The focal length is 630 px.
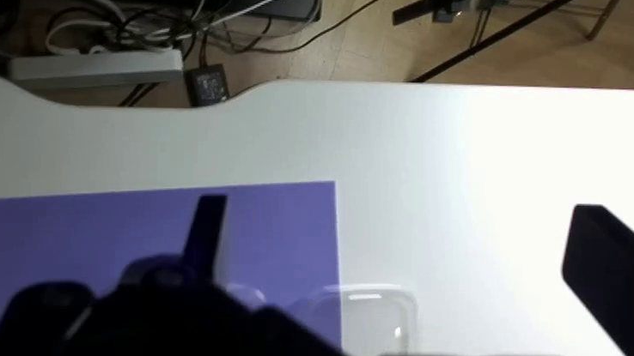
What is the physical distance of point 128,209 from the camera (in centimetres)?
55.1

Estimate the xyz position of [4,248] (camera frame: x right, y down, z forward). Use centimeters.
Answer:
(-26.6, 6.0, 52.6)

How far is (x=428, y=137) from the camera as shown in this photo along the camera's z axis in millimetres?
629

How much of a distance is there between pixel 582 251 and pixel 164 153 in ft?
1.465

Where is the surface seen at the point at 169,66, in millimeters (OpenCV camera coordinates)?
(-271, -205, 1138)

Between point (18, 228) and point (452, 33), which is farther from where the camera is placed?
point (452, 33)

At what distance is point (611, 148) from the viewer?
2.280 ft

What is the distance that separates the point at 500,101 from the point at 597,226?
522 mm

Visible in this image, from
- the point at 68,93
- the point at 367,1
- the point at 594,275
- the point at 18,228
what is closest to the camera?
the point at 594,275

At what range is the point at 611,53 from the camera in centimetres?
179.9

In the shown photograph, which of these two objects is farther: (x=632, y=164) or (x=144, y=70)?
(x=144, y=70)

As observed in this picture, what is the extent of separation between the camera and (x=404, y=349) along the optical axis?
0.647 m

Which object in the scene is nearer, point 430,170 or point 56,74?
point 430,170

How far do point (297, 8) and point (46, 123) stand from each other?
0.959 metres

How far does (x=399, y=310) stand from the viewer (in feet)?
2.103

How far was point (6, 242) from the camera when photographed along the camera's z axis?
525 mm

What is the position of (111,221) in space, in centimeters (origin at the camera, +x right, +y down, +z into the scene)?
(-18.2, 3.9, 54.8)

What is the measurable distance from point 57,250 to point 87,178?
0.223 ft

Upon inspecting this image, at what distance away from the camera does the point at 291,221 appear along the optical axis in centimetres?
59.6

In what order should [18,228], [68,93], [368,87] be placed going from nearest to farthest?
[18,228]
[368,87]
[68,93]

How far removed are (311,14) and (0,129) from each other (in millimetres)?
1005

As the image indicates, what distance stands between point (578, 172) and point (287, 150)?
12.63 inches

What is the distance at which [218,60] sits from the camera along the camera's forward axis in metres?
1.428
